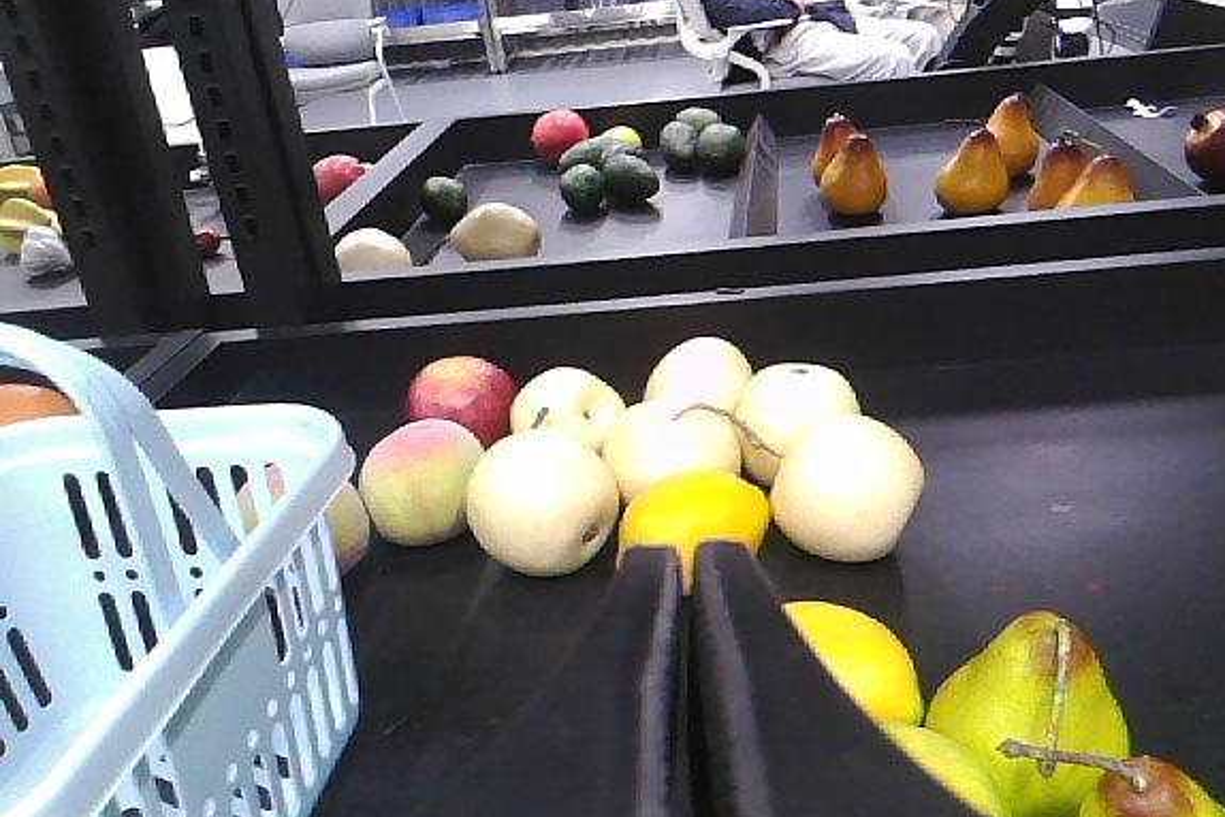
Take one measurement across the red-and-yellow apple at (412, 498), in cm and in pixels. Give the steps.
Real size ≈ 7.9 cm
Edges: (401, 545), (432, 418)
Apparent size = √((432 - 401)² + (545 - 418)²) = 131 px
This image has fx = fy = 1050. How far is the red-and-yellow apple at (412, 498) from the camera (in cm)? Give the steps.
Depth = focal length · real size / apparent size = 1050 · 7.9 / 131 = 63.3 cm
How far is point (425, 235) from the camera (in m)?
1.260
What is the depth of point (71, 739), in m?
0.516
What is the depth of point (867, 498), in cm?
55.3
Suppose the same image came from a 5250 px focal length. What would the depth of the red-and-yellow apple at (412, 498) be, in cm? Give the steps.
Depth = focal length · real size / apparent size = 5250 · 7.9 / 131 = 316.6 cm
